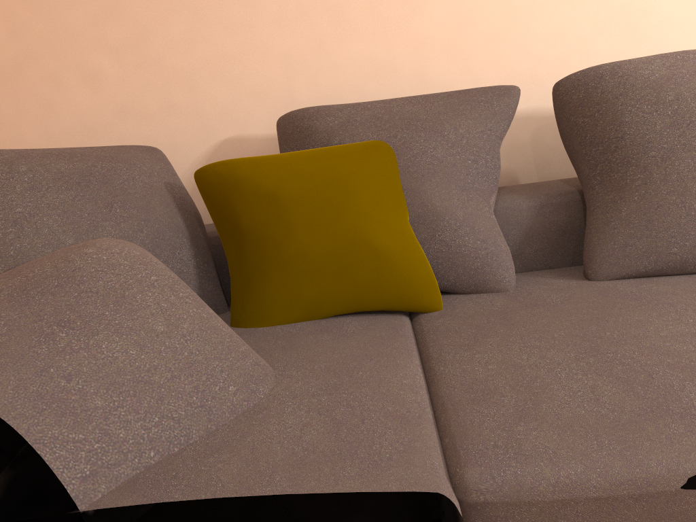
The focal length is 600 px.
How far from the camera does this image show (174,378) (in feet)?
3.42

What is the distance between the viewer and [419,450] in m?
0.97

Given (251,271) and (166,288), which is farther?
(251,271)

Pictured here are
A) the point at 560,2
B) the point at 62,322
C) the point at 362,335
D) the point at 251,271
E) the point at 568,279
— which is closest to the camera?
the point at 62,322

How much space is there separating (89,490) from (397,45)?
1.71 m

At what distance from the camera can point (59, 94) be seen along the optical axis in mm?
2147

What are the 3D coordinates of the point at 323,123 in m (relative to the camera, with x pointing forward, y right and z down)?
(1.82, -0.07, -0.42)

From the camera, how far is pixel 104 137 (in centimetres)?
219

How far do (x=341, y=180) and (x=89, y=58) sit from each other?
116 cm

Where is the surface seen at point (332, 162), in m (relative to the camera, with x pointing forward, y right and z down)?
(1.62, -0.04, -0.26)

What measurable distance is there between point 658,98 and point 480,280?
65cm

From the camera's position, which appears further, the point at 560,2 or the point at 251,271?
the point at 560,2

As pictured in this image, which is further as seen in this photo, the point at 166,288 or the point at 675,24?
the point at 675,24

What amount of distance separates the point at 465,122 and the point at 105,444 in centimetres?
127

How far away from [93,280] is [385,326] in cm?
69

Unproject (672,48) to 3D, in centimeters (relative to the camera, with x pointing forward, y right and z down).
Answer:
(208, 112, -73)

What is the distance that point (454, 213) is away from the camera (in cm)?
163

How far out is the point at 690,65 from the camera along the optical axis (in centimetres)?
160

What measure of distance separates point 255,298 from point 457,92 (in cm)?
88

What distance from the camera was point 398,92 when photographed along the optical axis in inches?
83.8

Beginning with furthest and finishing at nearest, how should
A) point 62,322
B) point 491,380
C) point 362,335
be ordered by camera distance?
point 362,335
point 491,380
point 62,322

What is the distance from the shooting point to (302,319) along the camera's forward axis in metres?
1.53

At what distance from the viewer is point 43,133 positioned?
2.19 m
